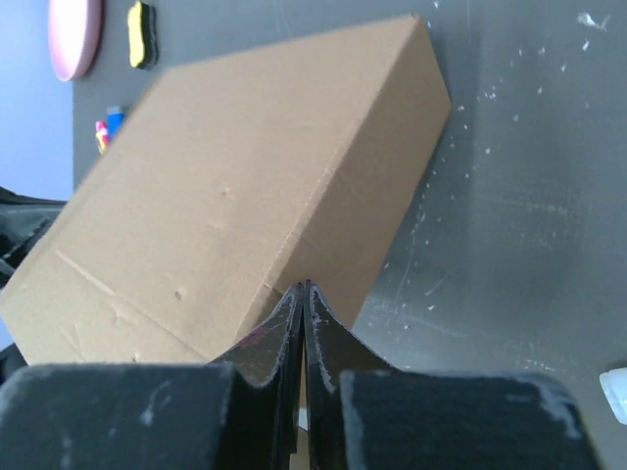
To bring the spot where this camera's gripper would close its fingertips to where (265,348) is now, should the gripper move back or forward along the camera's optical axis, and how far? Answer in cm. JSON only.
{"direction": "back", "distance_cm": 6.4}

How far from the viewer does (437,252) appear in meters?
0.231

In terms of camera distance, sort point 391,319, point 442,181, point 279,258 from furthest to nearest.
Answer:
point 391,319 > point 442,181 > point 279,258

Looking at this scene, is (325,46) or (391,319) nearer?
(325,46)

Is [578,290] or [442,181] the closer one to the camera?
[578,290]

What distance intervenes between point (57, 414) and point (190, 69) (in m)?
0.312

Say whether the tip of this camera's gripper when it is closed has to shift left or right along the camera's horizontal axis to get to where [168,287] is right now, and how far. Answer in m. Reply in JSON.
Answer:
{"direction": "left", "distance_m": 0.061}

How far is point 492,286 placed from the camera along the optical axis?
0.688ft

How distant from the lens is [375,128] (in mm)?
170

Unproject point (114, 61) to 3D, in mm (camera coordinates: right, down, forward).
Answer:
(-289, -257, 550)

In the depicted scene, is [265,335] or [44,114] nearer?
[265,335]

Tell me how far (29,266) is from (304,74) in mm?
241

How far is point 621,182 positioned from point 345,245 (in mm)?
127

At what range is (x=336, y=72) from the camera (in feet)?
0.609

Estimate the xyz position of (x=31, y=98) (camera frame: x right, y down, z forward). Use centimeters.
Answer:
(-50.1, -24.9, 67.5)

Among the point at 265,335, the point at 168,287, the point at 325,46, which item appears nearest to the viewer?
the point at 265,335

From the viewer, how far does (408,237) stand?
0.244m

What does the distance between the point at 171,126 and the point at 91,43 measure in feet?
1.455

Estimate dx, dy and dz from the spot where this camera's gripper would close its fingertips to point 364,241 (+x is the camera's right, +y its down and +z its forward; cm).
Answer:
(2.8, -1.9, 3.3)

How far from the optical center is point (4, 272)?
318 mm

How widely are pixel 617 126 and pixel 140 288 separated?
0.231 m

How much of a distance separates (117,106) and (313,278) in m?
0.470

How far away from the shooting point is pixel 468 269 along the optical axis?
0.716 ft

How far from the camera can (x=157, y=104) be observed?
298 millimetres

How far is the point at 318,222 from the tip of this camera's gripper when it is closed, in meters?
0.028

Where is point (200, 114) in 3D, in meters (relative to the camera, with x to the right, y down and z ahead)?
(-0.072, -0.079, 0.244)

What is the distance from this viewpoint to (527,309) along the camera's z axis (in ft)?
0.650
